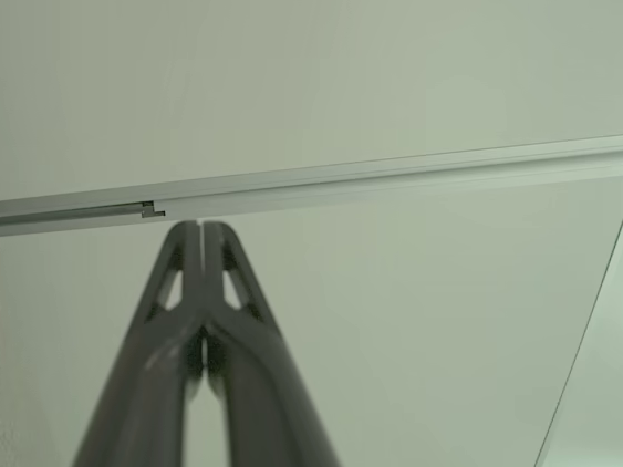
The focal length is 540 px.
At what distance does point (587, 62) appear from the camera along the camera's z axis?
492 mm

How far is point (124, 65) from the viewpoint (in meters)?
0.49

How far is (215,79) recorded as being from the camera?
1.651 ft

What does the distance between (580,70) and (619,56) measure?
0.04 m

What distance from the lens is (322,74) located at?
0.49m

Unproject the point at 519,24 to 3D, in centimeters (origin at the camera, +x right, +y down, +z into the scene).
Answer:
(16.8, -17.0, 45.9)

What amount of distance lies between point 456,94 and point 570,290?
388mm

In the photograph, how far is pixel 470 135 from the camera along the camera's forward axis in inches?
20.40

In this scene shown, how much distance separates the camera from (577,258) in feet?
2.40

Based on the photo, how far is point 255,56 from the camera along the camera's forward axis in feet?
1.61

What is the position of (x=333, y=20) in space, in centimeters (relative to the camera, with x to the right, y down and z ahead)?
(2.0, -18.9, 47.6)

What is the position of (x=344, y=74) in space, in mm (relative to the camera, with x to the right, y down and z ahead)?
(30, -145, 500)

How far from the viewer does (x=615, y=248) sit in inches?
28.92

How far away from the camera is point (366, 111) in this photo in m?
0.50

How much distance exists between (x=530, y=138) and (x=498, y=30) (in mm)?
125
